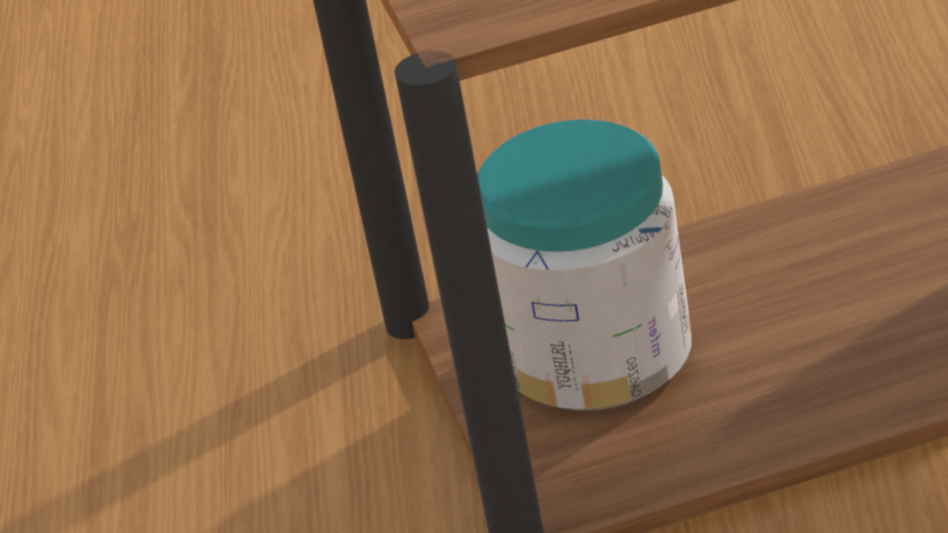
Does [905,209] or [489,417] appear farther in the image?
[905,209]

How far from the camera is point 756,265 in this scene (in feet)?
3.66

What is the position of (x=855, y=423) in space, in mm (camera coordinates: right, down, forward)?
(151, 62, 1021)

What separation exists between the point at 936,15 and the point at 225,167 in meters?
0.36

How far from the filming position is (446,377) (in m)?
1.08

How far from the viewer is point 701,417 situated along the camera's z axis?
1.04 meters

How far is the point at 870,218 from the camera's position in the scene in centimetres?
112.9

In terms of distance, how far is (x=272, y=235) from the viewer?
120.6 cm

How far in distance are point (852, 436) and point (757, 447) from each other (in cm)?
3.8

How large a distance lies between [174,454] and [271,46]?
324 mm

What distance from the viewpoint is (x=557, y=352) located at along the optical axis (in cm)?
103.0

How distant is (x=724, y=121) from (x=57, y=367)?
33.3cm

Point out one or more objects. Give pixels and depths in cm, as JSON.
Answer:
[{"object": "jar", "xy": [586, 263], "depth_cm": 100.3}]

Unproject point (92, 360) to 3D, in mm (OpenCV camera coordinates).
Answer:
(-170, 42, 1148)

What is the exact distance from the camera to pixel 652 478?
101.4 centimetres

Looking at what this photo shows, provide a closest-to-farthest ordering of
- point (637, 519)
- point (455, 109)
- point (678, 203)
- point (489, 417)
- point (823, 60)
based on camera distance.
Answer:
point (455, 109) → point (489, 417) → point (637, 519) → point (678, 203) → point (823, 60)

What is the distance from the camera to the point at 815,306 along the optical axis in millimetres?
1085

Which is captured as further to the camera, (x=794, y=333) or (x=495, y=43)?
(x=794, y=333)
